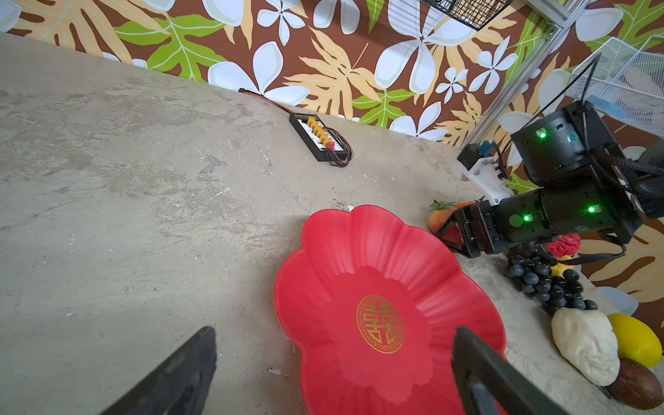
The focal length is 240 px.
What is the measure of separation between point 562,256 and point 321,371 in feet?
1.89

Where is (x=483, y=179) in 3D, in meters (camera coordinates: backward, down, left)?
(-0.414, -0.045, -0.262)

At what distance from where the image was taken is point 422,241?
0.34 m

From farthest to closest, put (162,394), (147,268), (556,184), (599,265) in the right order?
(599,265) > (556,184) > (147,268) > (162,394)

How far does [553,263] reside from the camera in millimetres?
402

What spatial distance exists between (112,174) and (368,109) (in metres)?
0.59

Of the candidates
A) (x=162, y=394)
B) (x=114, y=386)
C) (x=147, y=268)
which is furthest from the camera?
(x=147, y=268)

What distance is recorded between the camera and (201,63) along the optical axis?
1.697ft

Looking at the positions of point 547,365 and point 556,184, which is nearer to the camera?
point 556,184

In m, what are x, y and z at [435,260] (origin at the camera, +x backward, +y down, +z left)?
(-0.327, 0.067, -0.140)

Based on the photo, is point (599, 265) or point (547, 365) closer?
point (547, 365)

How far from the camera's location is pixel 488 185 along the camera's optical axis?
423 millimetres

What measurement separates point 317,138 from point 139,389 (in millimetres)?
453

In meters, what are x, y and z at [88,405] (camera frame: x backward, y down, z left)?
(-0.163, 0.122, 0.160)

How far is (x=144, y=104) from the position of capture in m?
0.39

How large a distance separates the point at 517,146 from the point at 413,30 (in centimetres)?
45.2

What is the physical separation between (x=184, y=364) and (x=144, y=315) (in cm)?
17.5

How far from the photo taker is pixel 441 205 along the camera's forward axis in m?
0.51

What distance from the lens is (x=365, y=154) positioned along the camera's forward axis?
0.55 meters

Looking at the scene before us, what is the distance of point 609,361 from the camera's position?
0.31m

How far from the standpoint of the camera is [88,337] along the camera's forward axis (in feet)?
0.61

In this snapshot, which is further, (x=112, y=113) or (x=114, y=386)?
(x=112, y=113)

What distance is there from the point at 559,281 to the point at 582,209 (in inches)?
8.12
